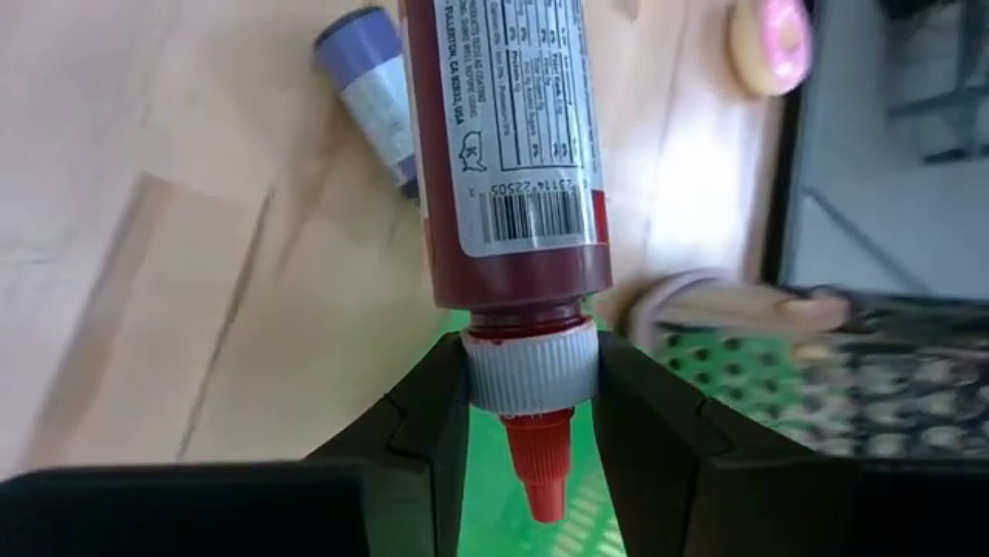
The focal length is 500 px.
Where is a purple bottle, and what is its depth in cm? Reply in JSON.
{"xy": [359, 45], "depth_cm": 20.0}
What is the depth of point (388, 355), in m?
0.237
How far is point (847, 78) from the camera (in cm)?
241.8
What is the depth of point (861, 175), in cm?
245.8
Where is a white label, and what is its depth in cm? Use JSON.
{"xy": [513, 44], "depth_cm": 8.5}
